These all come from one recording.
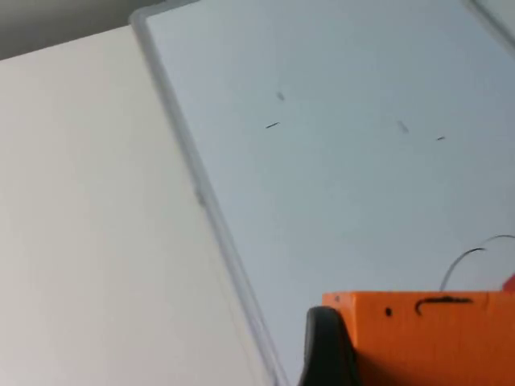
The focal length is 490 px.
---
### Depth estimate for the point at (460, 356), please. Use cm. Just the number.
10.1

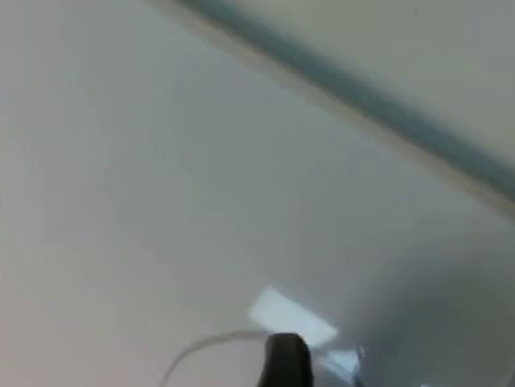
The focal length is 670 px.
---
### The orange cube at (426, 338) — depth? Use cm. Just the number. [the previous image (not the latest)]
10.2

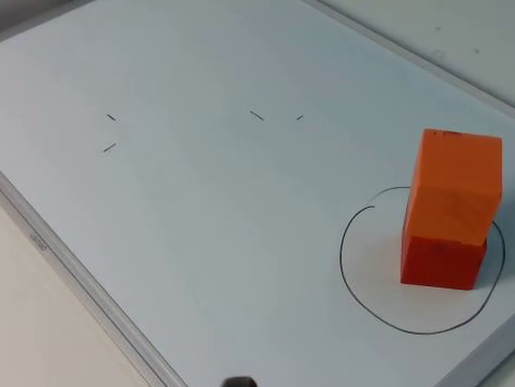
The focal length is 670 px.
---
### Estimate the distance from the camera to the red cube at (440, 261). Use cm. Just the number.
44.7

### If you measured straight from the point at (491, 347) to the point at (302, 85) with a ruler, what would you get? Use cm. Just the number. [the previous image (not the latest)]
16.6

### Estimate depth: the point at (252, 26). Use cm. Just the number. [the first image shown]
60.1

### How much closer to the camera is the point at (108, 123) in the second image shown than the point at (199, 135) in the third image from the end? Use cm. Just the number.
16.2

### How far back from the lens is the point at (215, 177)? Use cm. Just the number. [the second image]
35.1

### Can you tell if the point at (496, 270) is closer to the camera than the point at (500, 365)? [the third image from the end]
No

